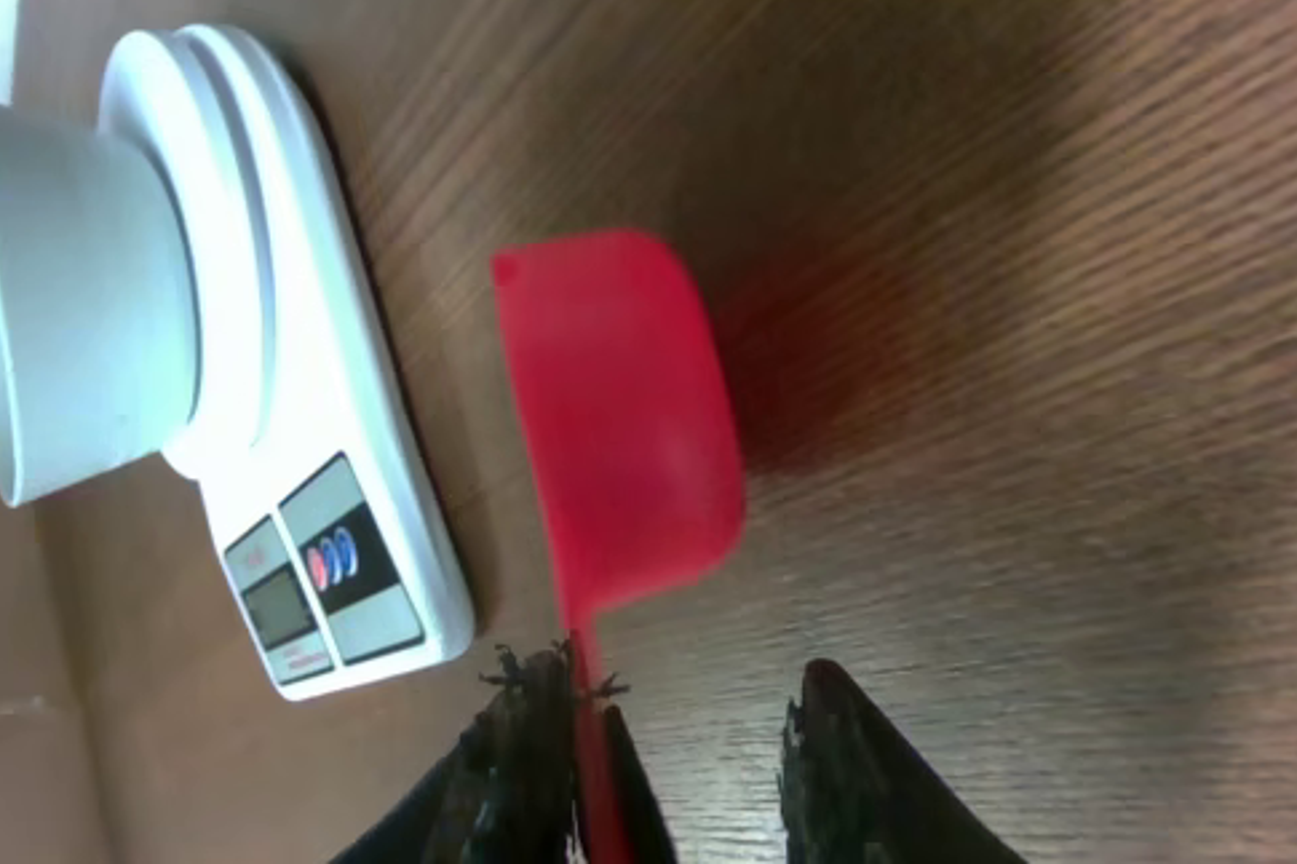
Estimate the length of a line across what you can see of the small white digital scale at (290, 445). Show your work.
True size ≈ 20.2 cm
Edge pixels: (159, 33), (365, 680)
Size in pixels = √((365 - 159)² + (680 - 33)²) = 679 px
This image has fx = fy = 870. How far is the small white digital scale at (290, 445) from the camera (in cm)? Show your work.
Depth = focal length × true size / size in pixels = 870 × 20.2 / 679 = 25.9 cm
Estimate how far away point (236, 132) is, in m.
0.240
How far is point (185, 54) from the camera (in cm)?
24.9
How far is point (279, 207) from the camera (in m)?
0.239
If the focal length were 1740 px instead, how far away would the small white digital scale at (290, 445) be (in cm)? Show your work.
Depth = focal length × true size / size in pixels = 1740 × 20.2 / 679 = 51.8 cm
